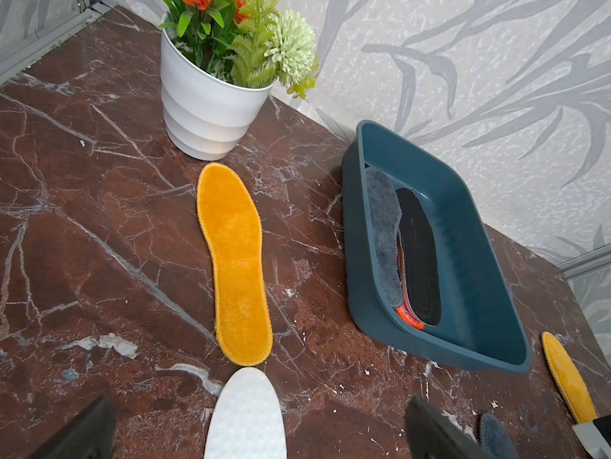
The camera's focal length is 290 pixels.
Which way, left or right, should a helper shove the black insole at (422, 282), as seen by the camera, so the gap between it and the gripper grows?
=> right
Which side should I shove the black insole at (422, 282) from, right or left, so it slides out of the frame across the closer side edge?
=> left
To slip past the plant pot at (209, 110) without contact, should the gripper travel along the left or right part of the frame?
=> right
